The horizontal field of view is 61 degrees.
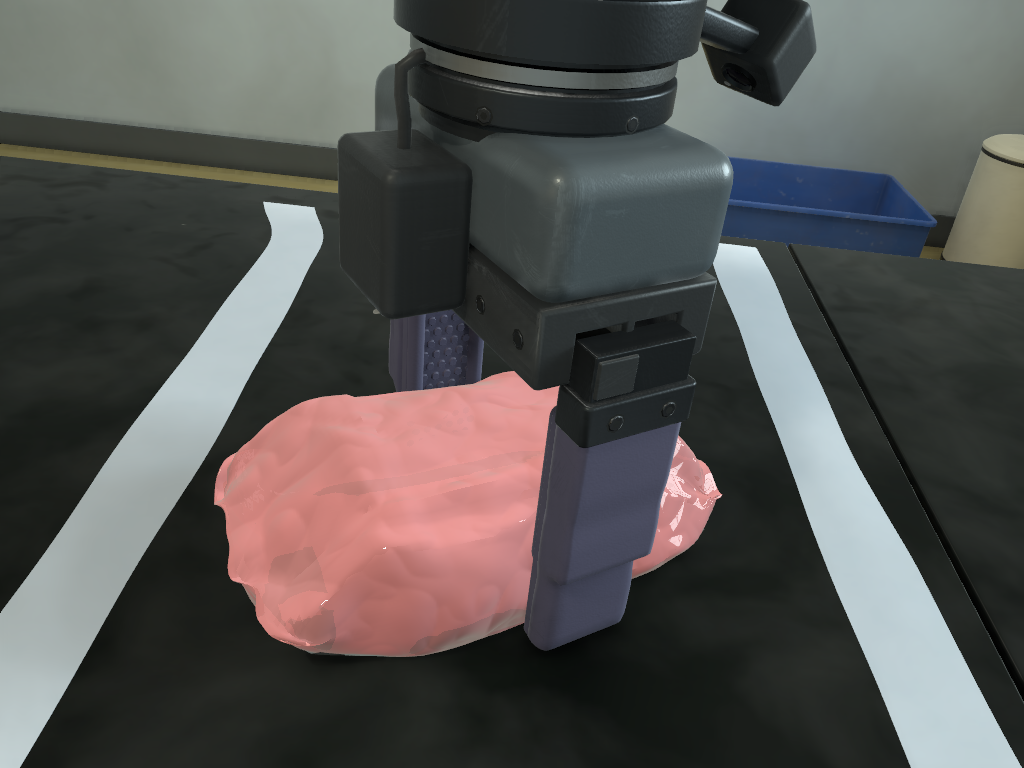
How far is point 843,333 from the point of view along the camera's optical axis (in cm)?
42.6

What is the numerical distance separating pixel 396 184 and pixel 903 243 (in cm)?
231.6

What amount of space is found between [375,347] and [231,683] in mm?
178

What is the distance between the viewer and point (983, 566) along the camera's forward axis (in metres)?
0.287

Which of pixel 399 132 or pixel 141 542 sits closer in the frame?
pixel 399 132

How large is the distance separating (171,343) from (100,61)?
2629mm

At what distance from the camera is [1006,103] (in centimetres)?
245.3

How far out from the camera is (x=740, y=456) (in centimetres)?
32.9

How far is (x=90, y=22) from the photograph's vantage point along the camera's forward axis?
251.3 centimetres

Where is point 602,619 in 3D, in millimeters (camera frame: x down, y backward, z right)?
(65, -241, 25)

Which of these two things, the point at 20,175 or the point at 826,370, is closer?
the point at 826,370

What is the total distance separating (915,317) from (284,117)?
8.097 ft

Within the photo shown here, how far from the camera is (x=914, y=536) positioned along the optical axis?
0.976ft

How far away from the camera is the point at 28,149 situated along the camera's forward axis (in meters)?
2.691

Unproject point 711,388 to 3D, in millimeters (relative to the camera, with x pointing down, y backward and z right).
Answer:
(2, -370, 85)

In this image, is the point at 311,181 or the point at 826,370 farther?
the point at 311,181

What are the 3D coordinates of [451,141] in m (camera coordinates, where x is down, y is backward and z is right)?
(-0.055, -0.198, -0.014)

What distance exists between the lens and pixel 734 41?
0.778ft

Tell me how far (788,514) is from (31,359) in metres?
0.293

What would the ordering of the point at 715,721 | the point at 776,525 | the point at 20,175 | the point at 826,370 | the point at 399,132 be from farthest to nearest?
1. the point at 20,175
2. the point at 826,370
3. the point at 776,525
4. the point at 715,721
5. the point at 399,132

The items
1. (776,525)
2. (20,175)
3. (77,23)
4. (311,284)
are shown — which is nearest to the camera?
(776,525)

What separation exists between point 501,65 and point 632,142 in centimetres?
3.2

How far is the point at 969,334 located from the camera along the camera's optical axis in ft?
1.438
